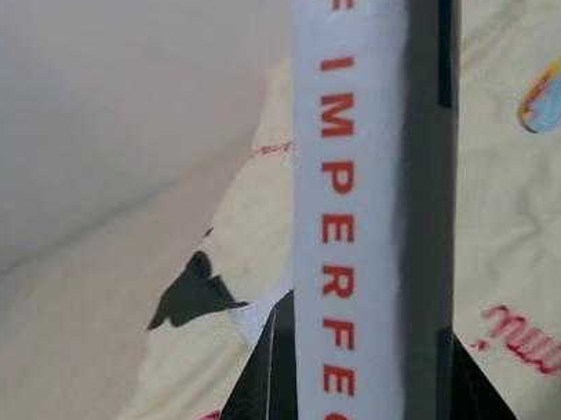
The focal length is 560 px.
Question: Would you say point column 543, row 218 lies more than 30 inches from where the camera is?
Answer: Nope.

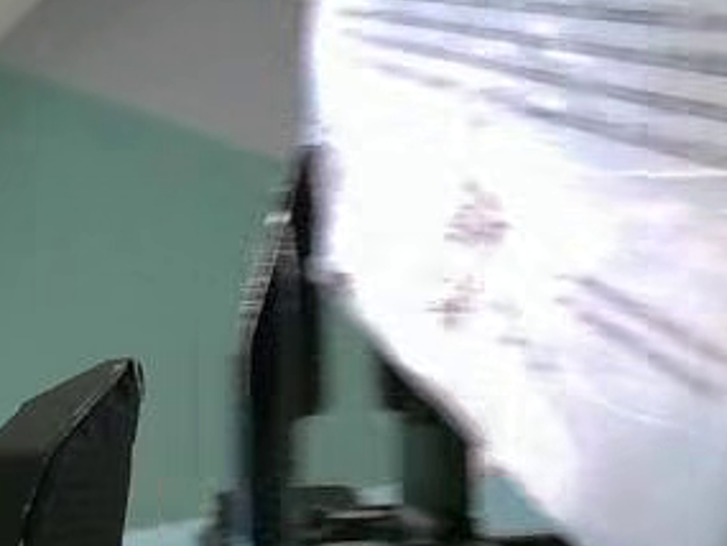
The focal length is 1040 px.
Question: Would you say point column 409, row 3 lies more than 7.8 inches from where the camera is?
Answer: Nope.

